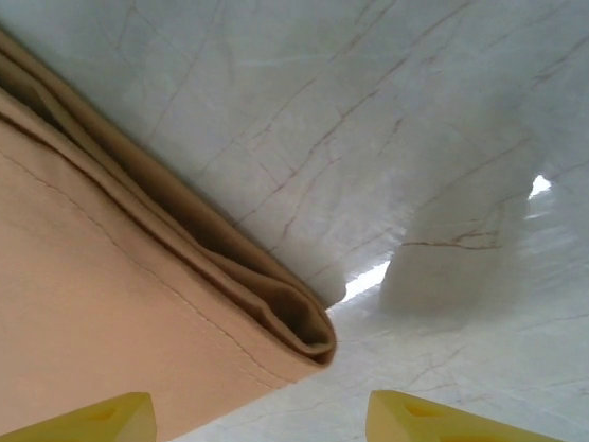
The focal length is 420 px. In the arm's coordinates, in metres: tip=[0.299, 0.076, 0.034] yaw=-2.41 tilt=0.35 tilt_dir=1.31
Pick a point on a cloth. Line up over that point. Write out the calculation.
Cloth: at (82, 281)
Where the gripper would land: (277, 358)
Gap right in the picture ≈ -0.059 m
Gap up in the picture ≈ 0.008 m
Picture right, in the arm's axes = (cos(yaw), sin(yaw)) = (cos(-2.41), sin(-2.41)) = (-0.744, -0.668)
Picture up, in the arm's axes = (-sin(yaw), cos(yaw)) = (0.668, -0.744)
Move = gap right · picture right + gap up · picture up = -0.059 · (-0.744, -0.668) + 0.008 · (0.668, -0.744) = (0.049, 0.033) m
Target = tip + move = (0.299, 0.076) + (0.049, 0.033) = (0.348, 0.109) m
Distance to move = √(0.049² + 0.033²) = 0.059 m
Lined up before the move (within 0.02 m)? 0.059 ≥ 0.02, so no
